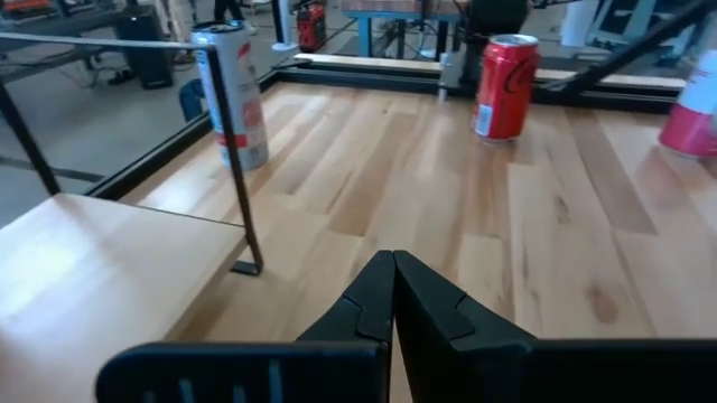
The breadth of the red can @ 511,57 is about 60 mm.
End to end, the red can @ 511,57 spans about 124 mm.
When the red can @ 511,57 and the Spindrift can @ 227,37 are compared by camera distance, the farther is the red can.
